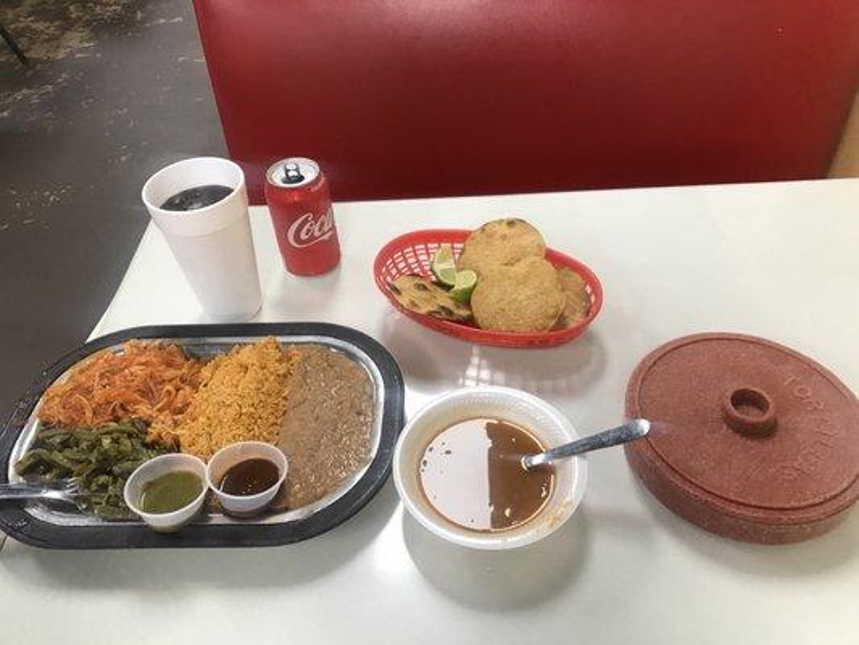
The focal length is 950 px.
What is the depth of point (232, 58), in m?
1.195
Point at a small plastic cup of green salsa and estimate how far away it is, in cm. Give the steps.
Pixel: (168, 491)
Endpoints: (134, 511), (205, 468)
Span in pixels = sqrt((205 - 134)^2 + (511 - 468)^2) = 83 px
True span: about 6.8 cm
Distance from the camera = focal length * true span / span in pixels = 950 * 6.8 / 83 = 77.8 cm
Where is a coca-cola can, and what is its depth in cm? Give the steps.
Pixel: (302, 216)
Endpoints: (289, 158), (316, 274)
Span in pixels = sqrt((316 - 289)^2 + (274 - 158)^2) = 119 px
True span: about 11.9 cm
Distance from the camera = focal length * true span / span in pixels = 950 * 11.9 / 119 = 95.0 cm
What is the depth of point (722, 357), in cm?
83.0
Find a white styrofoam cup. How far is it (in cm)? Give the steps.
Pixel: (210, 236)
Endpoints: (182, 160), (240, 320)
Span in pixels = sqrt((240 - 182)^2 + (320 - 160)^2) = 170 px
True span: about 16.0 cm
Distance from the camera = focal length * true span / span in pixels = 950 * 16.0 / 170 = 89.4 cm
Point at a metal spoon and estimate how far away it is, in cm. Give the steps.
Pixel: (590, 444)
Endpoints: (522, 465), (648, 424)
Span in pixels = sqrt((648 - 522)^2 + (465 - 424)^2) = 133 px
True span: about 10.1 cm
Distance from the camera = focal length * true span / span in pixels = 950 * 10.1 / 133 = 72.1 cm
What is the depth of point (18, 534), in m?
0.765
